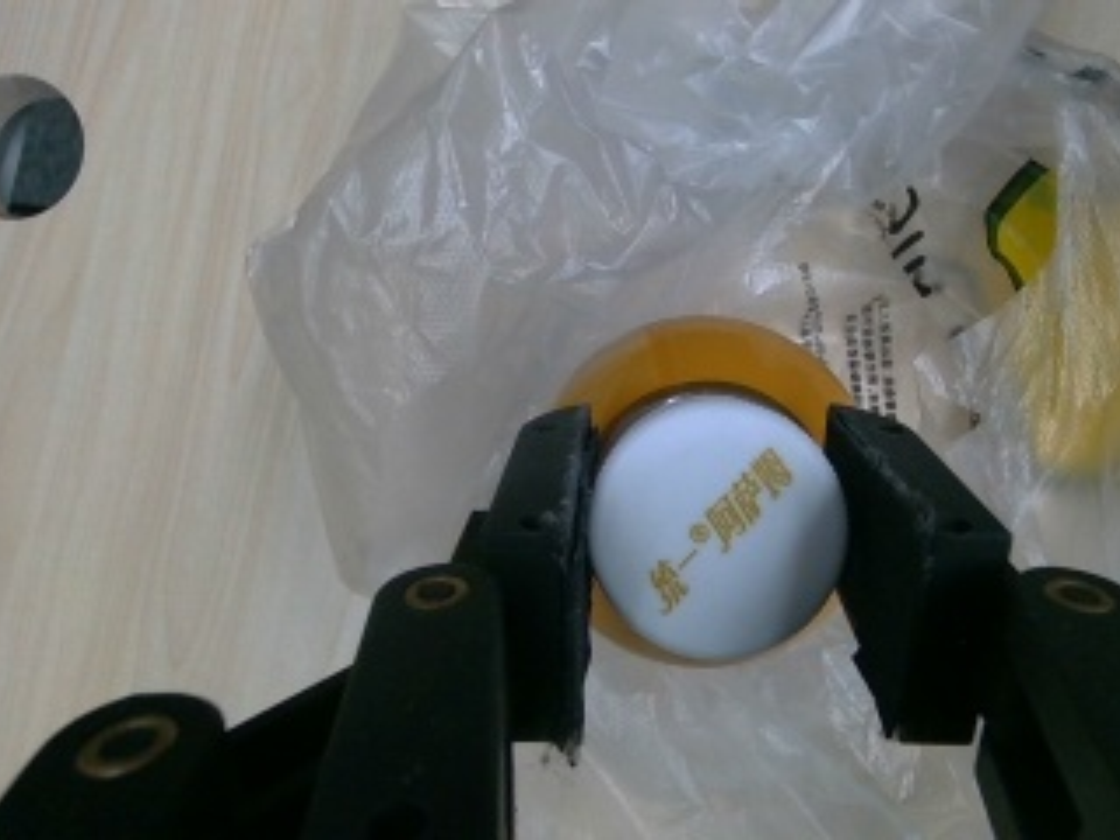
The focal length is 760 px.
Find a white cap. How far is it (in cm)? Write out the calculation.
Position in the image: (719, 502)
Edge pixels: (717, 397), (717, 659)
Size in pixels = 659 - 397 = 262 px
Real size ≈ 2.4 cm
Distance = focal length · real size / size in pixels = 760 · 2.4 / 262 = 7.0 cm
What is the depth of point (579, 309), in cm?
16.2
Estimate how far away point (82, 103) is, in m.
0.260
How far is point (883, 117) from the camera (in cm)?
18.5
